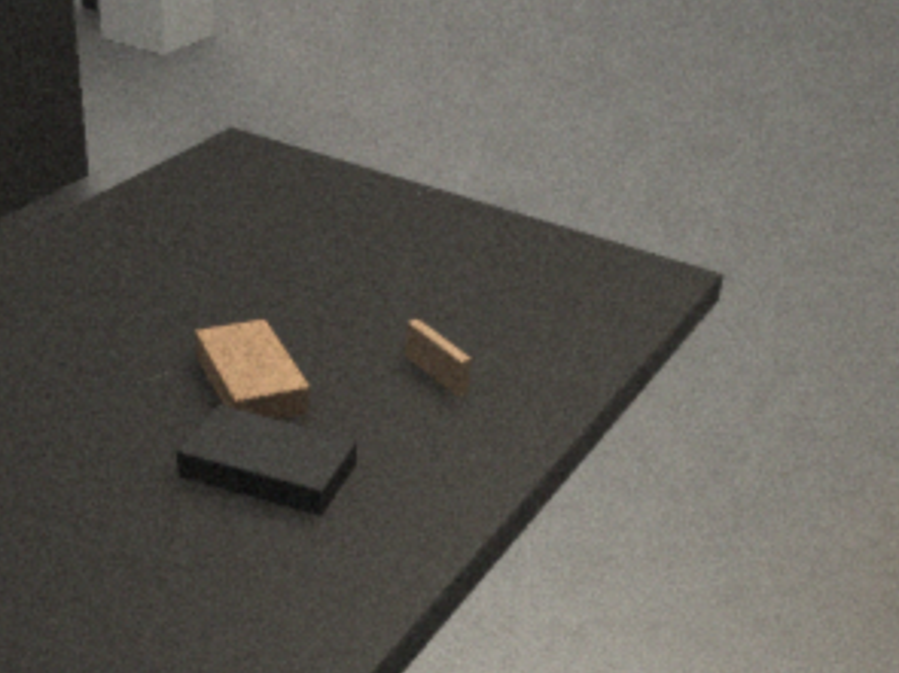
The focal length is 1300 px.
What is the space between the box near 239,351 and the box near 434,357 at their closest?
approximately 95 mm
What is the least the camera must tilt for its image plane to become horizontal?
approximately 59 degrees
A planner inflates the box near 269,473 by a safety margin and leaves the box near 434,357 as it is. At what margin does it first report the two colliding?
approximately 113 mm
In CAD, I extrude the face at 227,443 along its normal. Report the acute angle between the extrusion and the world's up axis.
approximately 0 degrees
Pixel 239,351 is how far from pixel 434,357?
approximately 142 mm
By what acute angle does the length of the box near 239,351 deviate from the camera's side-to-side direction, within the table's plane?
approximately 65 degrees
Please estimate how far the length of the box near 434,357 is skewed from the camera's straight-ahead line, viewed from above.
approximately 40 degrees
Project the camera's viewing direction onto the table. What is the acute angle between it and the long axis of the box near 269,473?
approximately 74 degrees
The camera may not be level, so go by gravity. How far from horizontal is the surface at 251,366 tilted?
approximately 0 degrees
